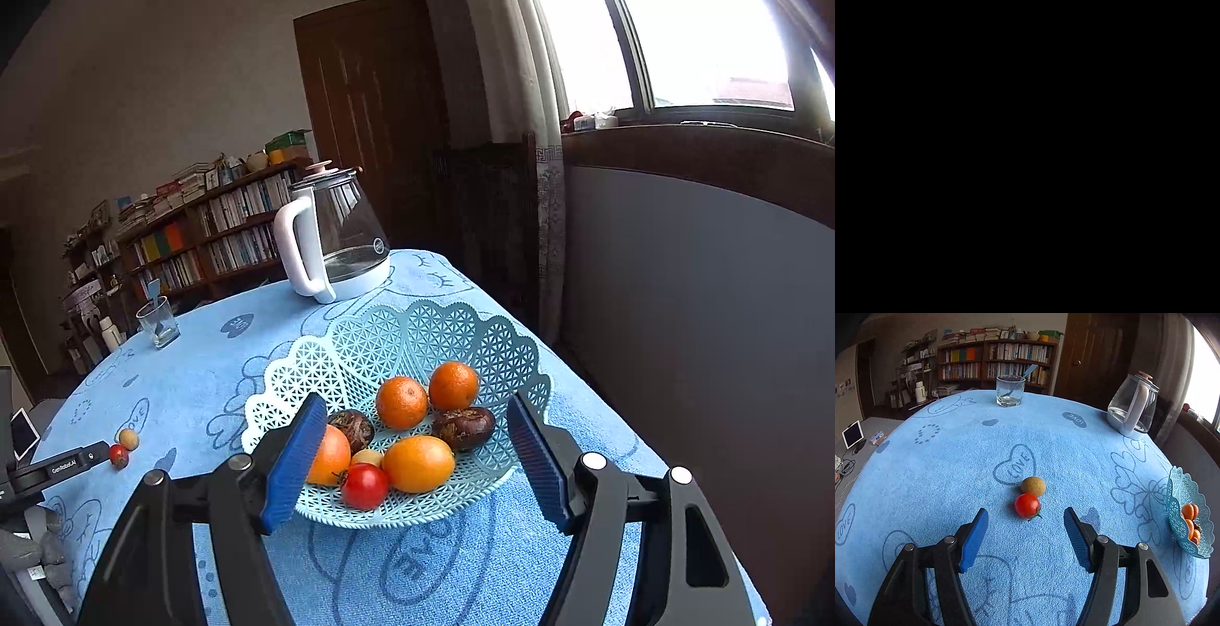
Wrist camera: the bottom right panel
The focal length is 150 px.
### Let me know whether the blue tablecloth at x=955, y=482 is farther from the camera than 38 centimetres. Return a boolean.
False

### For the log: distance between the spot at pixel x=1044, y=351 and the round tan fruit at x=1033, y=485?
167.1 centimetres

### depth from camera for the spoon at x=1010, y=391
33.3 centimetres

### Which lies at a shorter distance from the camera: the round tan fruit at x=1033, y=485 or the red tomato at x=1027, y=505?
The red tomato

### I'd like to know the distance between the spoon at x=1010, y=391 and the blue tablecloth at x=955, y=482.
27.3 centimetres

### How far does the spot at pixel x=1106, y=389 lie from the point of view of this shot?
139.4 centimetres

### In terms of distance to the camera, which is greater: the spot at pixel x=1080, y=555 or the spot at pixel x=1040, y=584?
The spot at pixel x=1040, y=584

